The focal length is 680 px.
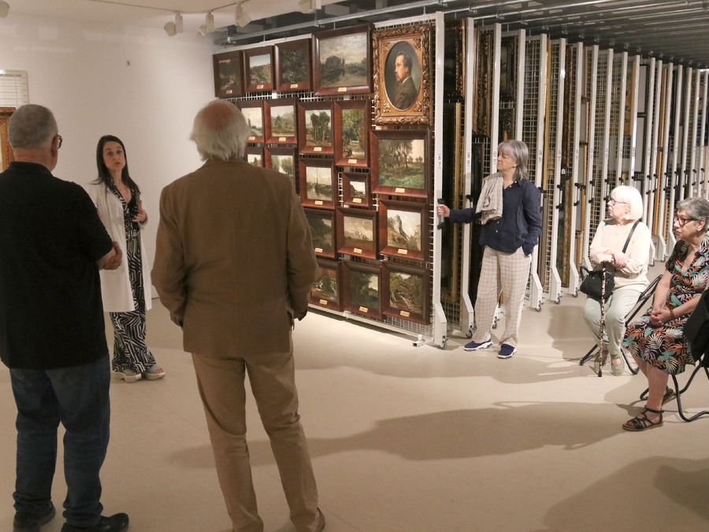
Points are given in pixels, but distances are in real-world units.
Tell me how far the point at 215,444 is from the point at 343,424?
64.2 inches

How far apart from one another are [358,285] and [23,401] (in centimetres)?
395

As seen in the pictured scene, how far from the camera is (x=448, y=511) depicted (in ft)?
10.9

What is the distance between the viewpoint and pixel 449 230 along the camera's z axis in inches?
241

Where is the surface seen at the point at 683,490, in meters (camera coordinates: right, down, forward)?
(1.69, 1.15, 3.47)

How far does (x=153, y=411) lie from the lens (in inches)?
182

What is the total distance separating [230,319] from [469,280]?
13.2 ft

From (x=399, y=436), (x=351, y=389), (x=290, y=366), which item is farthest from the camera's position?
(x=351, y=389)

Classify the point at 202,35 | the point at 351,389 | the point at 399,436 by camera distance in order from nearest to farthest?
1. the point at 399,436
2. the point at 351,389
3. the point at 202,35

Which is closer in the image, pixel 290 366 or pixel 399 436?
pixel 290 366

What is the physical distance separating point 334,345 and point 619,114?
15.5ft

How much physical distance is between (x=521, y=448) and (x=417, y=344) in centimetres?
213

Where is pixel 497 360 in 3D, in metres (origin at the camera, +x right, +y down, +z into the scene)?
(1.18, 0.78, 5.62)

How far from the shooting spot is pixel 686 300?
4045mm

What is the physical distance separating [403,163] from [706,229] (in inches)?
102

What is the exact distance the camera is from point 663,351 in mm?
4073

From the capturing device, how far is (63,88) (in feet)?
22.6

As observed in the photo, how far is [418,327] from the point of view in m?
6.25

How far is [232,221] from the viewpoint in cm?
264

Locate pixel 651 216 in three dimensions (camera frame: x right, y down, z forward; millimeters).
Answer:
(4147, -691, 9448)

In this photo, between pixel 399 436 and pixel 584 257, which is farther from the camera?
pixel 584 257

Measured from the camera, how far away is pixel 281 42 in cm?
690

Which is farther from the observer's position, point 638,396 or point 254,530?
point 638,396
